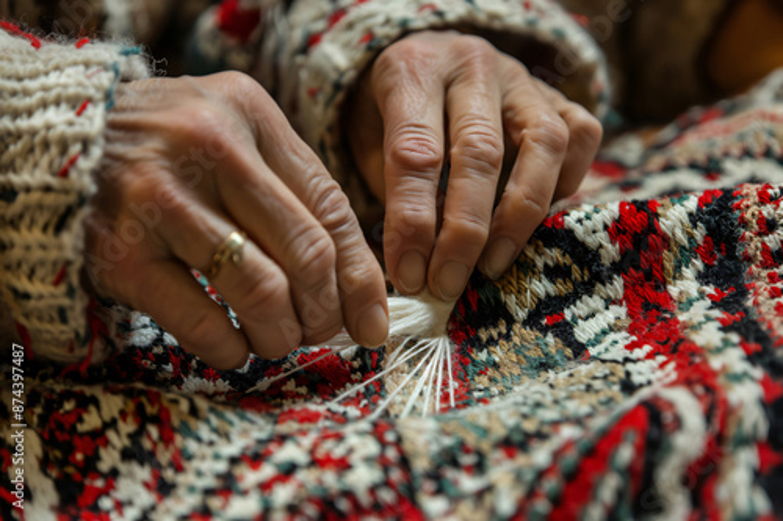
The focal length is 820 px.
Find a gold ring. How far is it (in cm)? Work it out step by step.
Pixel: (226, 254)
Endpoints: (207, 277), (243, 232)
Size in the image = √((243 − 207)² + (277 − 232)²) = 58 px
Real size ≈ 1.9 cm
Depth = focal length × real size / size in the image = 820 × 1.9 / 58 = 26.9 cm
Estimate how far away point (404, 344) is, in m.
0.326
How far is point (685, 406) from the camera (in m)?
0.228
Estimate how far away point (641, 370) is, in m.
0.267
